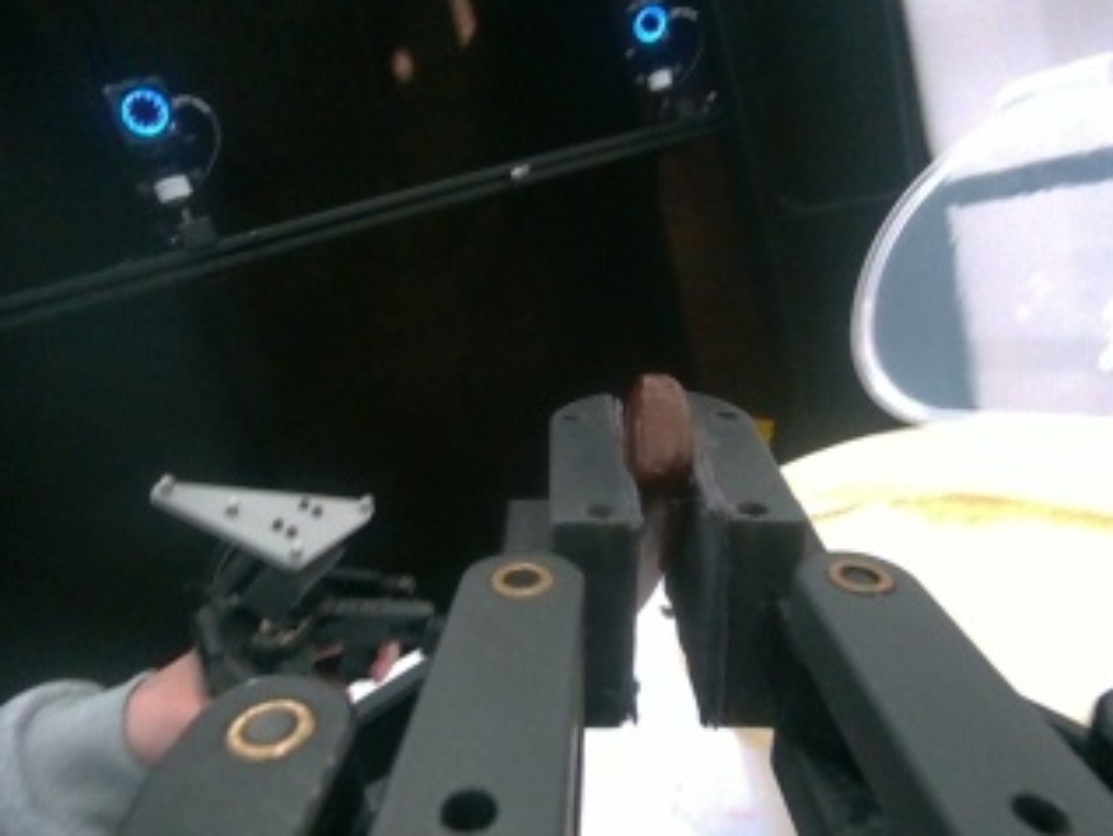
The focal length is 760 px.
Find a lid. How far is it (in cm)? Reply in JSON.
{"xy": [1090, 274], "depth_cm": 28.2}
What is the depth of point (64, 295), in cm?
101.9
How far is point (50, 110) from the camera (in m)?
1.015
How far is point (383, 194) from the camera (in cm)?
125.3
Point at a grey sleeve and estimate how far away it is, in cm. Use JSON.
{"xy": [50, 774], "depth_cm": 36.3}
